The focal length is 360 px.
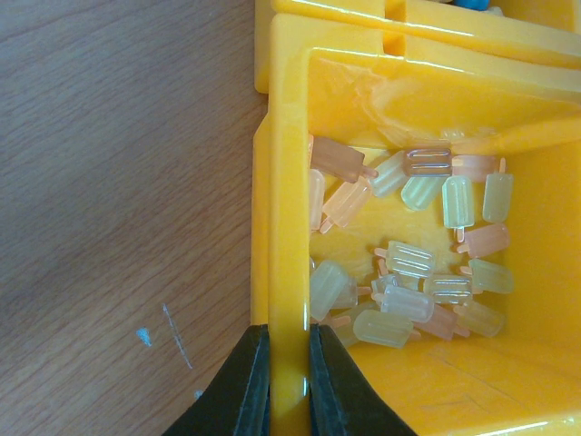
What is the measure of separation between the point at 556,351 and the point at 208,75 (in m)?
0.208

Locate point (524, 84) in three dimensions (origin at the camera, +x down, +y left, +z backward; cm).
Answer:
(-4.6, -8.1, -12.0)

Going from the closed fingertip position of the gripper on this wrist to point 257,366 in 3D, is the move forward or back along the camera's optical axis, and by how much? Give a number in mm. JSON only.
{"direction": "back", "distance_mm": 26}

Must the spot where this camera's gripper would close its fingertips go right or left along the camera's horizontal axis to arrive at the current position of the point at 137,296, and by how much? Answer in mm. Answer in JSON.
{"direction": "left", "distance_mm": 63}

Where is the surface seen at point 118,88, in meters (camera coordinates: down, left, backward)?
(-0.056, 0.072, -0.150)

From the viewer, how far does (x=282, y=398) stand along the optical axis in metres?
0.083

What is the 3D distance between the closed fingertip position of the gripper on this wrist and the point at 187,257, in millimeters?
76

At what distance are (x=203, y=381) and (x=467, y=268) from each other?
141 mm

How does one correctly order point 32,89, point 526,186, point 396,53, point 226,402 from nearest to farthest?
point 226,402 < point 396,53 < point 32,89 < point 526,186

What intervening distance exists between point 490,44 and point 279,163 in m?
0.083

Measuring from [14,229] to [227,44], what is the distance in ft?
0.392

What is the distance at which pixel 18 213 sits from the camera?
137 mm

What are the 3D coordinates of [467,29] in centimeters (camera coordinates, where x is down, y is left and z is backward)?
(-5.9, -5.6, -10.9)

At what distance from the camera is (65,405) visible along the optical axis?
137 mm

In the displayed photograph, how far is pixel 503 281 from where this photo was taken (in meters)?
0.189

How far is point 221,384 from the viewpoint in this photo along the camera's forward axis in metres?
0.062

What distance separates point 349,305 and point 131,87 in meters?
0.137

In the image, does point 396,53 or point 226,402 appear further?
point 396,53

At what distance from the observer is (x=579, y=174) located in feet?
0.532

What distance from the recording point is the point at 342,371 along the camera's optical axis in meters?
0.066

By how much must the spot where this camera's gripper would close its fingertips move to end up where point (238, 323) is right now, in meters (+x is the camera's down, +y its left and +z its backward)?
(0.012, 0.023, -0.063)

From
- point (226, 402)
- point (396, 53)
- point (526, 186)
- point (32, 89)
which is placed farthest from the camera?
point (526, 186)

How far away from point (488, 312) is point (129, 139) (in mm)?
196

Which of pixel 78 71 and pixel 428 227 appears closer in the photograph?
pixel 78 71

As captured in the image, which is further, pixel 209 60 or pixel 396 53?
pixel 209 60

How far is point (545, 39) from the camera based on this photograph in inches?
4.64

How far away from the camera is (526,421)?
111 millimetres
